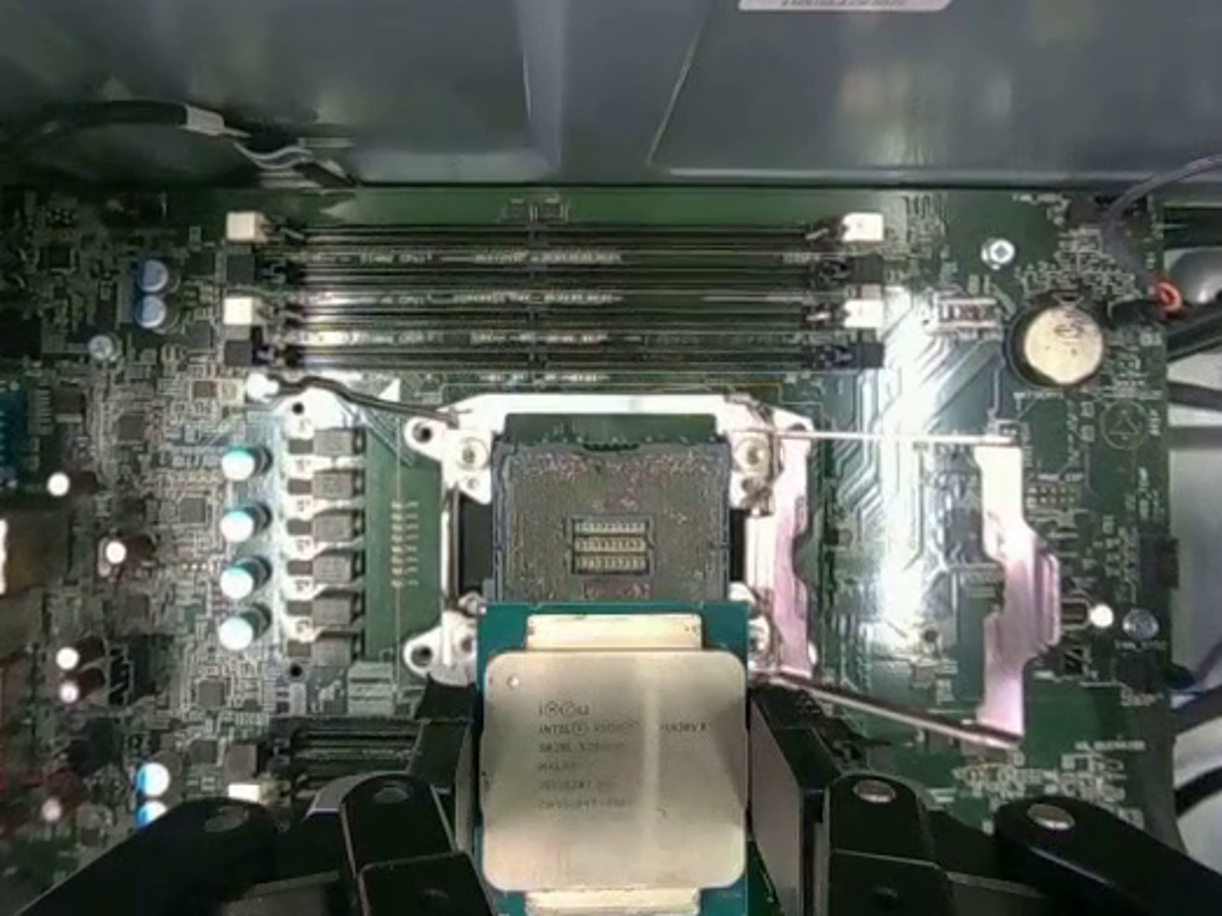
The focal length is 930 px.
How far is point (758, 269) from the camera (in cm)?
23.4
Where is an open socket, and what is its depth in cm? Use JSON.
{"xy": [608, 522], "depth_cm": 23.2}
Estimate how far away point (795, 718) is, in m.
0.139
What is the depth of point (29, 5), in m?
0.121
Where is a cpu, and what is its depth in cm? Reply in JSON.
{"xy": [613, 762], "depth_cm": 15.0}
